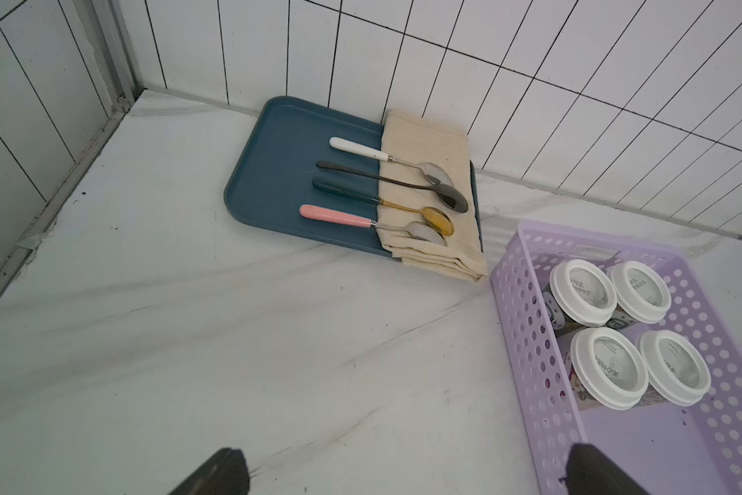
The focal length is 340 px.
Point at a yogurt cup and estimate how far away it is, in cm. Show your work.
Location: (641, 288)
Opposite edges: (638, 322), (639, 262)
Size in the image = sqrt((639 - 638)^2 + (322 - 262)^2) = 60 px
Physical size ≈ 7.1 cm
Depth = focal length * physical size / size in the image = 340 * 7.1 / 60 = 40.2 cm
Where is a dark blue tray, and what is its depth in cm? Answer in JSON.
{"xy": [270, 183], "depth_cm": 40.6}
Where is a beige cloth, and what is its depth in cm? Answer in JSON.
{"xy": [418, 141], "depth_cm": 49.4}
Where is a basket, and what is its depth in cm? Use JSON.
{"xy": [715, 457], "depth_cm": 37.8}
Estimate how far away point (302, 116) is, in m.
0.486
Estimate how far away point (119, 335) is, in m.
0.279
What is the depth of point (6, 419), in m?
0.232
